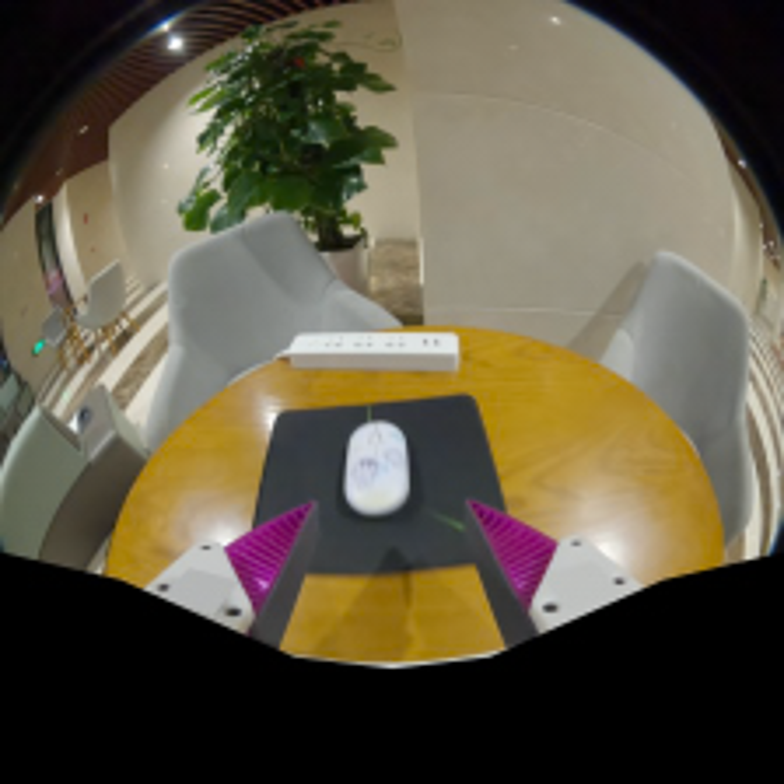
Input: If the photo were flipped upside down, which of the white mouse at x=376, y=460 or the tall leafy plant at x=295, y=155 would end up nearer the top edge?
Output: The white mouse
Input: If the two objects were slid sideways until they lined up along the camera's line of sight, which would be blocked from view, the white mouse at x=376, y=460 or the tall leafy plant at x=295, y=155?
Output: The tall leafy plant
